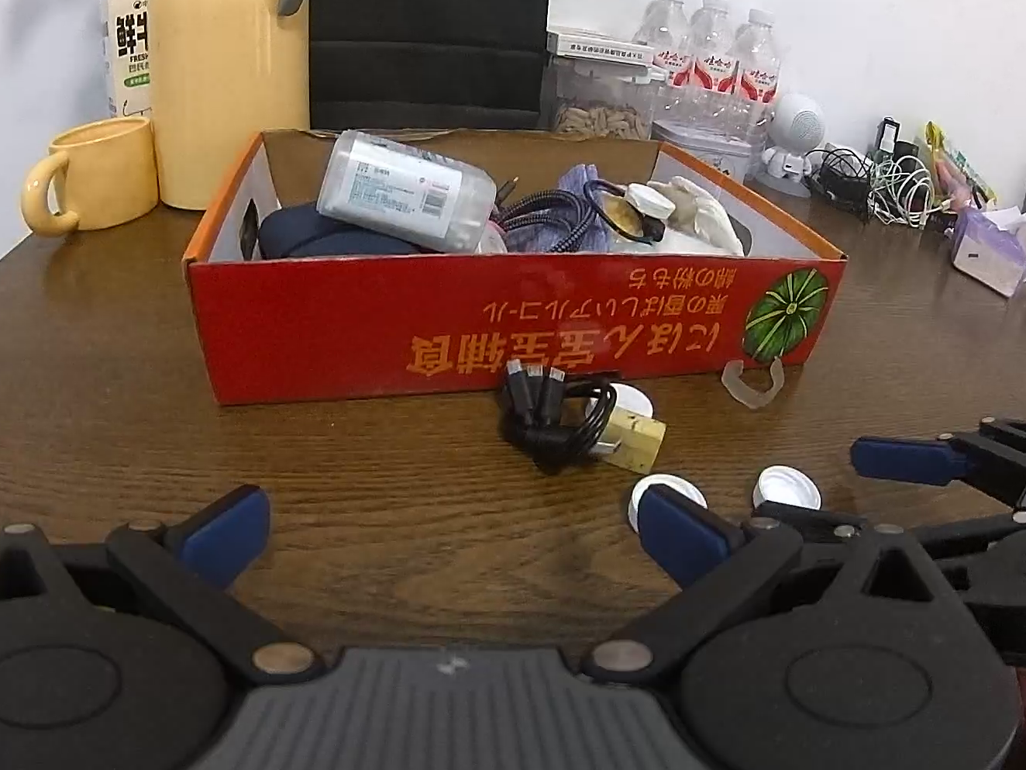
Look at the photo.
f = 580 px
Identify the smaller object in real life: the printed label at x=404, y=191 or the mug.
printed label
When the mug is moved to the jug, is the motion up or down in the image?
up
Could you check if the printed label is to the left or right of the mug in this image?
right
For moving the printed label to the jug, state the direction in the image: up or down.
up
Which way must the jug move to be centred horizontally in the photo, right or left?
right
